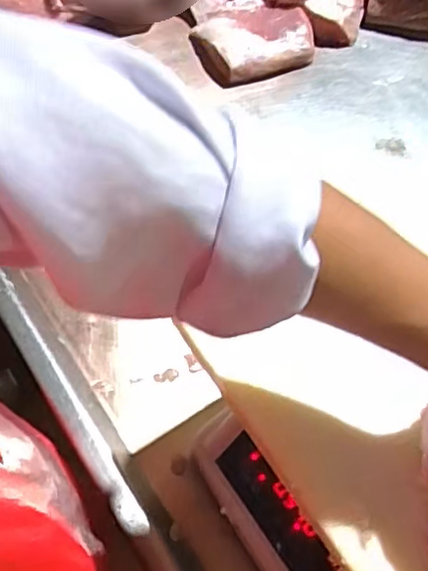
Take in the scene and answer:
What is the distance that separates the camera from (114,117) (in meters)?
0.242

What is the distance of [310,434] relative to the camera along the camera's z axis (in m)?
0.442

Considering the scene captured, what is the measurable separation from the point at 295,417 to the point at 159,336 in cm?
25.5

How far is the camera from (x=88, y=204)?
0.246m

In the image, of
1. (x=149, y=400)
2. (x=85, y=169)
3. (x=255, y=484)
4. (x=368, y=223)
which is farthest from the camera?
(x=149, y=400)

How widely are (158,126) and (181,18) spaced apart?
2.489 ft

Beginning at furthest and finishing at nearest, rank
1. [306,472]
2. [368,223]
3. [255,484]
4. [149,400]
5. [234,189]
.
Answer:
[149,400]
[255,484]
[306,472]
[368,223]
[234,189]

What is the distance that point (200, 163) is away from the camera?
27.0cm

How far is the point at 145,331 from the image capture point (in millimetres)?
668

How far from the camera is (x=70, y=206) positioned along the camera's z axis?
0.242 metres

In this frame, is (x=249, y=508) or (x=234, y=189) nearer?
(x=234, y=189)

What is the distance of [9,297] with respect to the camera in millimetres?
647

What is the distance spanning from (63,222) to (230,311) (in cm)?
10.0

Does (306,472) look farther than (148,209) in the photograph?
Yes

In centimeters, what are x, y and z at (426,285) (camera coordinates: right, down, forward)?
(11.3, 0.0, 32.5)

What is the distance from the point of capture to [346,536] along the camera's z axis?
40.5 centimetres

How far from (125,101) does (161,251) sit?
67mm

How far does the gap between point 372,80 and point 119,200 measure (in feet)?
2.499

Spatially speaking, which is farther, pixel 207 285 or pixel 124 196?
pixel 207 285

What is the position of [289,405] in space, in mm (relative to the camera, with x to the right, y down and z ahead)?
(54, 86, 447)

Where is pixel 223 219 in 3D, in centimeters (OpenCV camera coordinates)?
(0.4, -3.0, 27.6)

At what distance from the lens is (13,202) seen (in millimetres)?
232

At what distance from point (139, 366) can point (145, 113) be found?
17.02 inches
